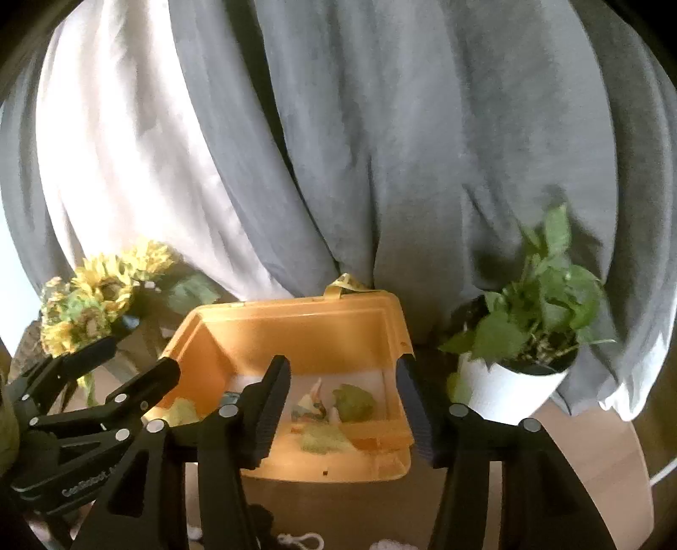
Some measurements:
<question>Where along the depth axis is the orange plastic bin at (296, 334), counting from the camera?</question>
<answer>About 34.5 centimetres.</answer>
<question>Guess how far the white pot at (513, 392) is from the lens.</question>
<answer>Maybe 19.2 centimetres.</answer>
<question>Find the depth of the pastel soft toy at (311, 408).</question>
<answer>The depth is 28.2 centimetres.</answer>
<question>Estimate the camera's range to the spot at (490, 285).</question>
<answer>The depth is 37.7 centimetres.</answer>
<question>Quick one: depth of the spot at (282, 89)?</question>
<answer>21.1 centimetres or so.</answer>
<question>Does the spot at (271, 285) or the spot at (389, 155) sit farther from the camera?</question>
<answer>the spot at (271, 285)</answer>
